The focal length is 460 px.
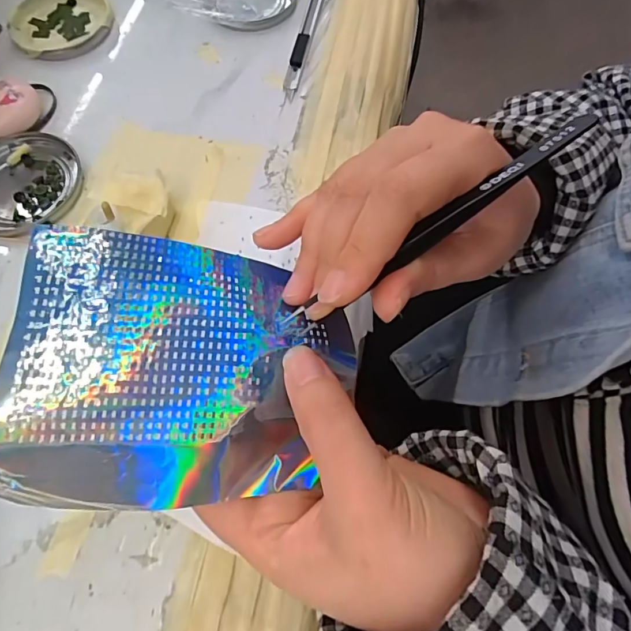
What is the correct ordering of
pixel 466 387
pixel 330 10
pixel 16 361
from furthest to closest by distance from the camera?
pixel 330 10 > pixel 466 387 > pixel 16 361

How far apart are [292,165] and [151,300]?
0.579 feet

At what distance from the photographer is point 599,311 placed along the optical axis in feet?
0.745

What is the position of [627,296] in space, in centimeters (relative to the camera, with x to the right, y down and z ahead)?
(14.0, -1.0, 21.4)

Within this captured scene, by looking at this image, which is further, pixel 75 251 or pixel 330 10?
pixel 330 10

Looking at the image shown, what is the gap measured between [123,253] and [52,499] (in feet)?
0.289

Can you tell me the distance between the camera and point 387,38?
343 mm

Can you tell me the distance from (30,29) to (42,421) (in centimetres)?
36.8

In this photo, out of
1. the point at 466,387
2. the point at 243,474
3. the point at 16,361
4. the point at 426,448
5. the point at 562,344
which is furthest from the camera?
the point at 466,387

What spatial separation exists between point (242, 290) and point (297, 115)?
0.199 metres

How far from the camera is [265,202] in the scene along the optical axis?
0.294 metres

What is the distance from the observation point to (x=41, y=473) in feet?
0.531

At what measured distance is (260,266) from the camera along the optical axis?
19.1 centimetres

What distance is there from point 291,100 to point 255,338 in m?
0.229

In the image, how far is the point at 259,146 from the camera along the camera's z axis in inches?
12.17

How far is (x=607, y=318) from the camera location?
223 mm

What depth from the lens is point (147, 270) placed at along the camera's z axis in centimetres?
16.6

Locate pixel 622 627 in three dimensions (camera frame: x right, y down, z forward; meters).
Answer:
(0.091, 0.092, 0.153)

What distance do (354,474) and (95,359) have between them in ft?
0.307

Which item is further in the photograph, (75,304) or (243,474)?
(243,474)

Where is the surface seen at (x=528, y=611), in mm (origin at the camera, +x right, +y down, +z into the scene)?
(58, 80, 139)

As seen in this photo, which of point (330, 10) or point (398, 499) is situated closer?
point (398, 499)

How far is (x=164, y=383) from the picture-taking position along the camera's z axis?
160 mm
